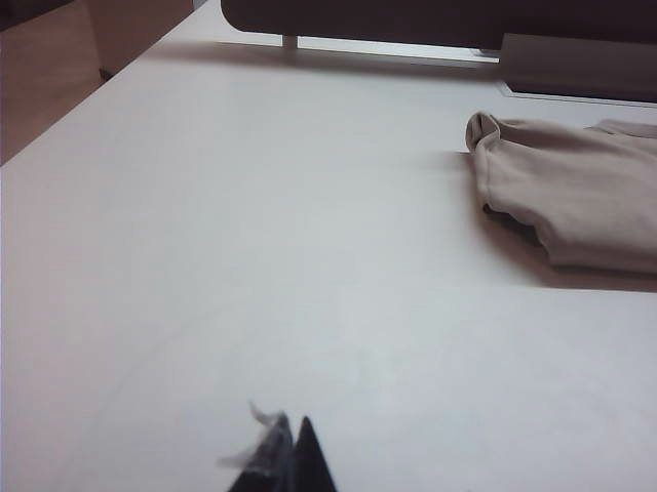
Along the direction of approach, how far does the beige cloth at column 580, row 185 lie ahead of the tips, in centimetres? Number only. 27.1
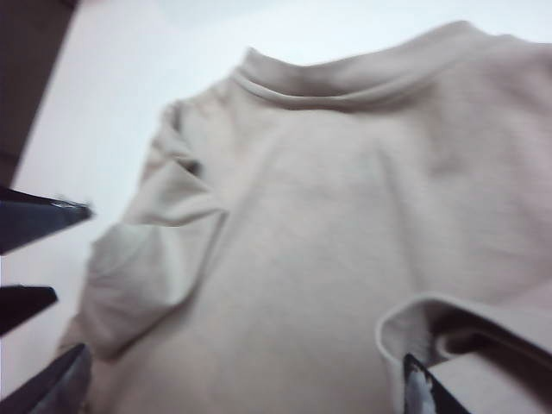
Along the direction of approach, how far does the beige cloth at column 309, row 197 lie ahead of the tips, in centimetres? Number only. 15.3
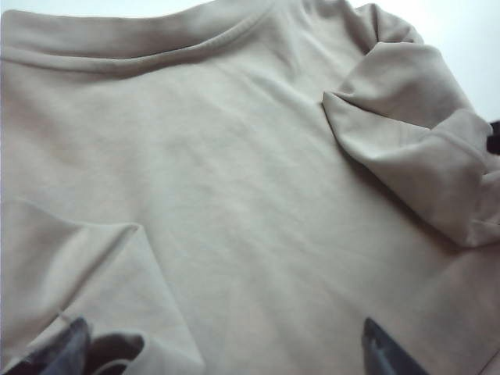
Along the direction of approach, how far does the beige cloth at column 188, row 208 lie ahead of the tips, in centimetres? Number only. 10.4
